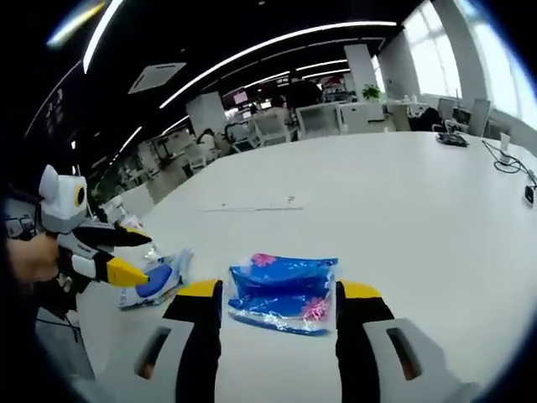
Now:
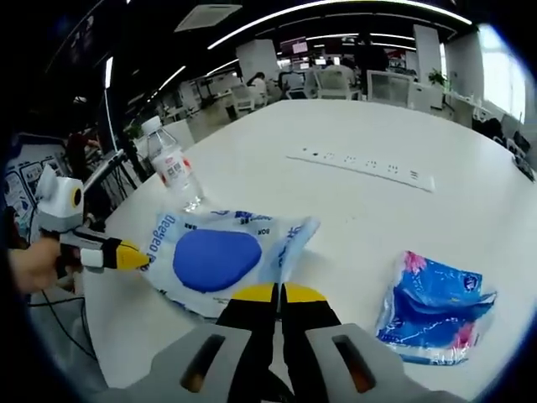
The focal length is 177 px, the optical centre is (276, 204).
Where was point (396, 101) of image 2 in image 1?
[332, 127]
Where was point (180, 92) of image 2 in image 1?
[139, 154]
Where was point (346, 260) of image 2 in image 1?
[225, 267]
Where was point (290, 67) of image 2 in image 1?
[235, 118]
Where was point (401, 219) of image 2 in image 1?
[269, 236]
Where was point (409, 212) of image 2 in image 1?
[277, 229]
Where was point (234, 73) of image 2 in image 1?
[187, 130]
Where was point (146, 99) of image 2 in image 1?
[108, 162]
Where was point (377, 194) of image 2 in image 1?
[257, 223]
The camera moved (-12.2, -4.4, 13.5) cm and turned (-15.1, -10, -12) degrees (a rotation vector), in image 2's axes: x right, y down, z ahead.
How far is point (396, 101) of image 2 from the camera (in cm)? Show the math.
Same point in image 1: (332, 127)
Lens distortion: too large to triangulate
Depth ≈ 116.7 cm
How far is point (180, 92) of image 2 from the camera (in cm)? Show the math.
Same point in image 1: (139, 154)
Lens distortion: too large to triangulate
Depth ≈ 391.6 cm
